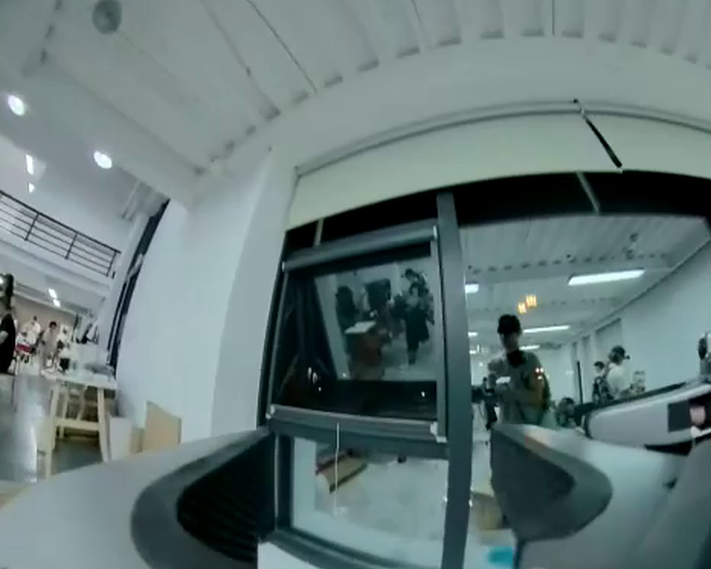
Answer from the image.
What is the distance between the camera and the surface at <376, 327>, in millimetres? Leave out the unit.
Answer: 923
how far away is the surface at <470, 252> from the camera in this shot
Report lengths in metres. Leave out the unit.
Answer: 2.702
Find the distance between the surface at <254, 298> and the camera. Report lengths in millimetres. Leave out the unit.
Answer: 1079
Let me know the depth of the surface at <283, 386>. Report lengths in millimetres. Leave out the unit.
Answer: 1050
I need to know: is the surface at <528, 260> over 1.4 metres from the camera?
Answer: Yes.
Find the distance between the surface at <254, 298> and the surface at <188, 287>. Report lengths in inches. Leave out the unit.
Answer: 21.8
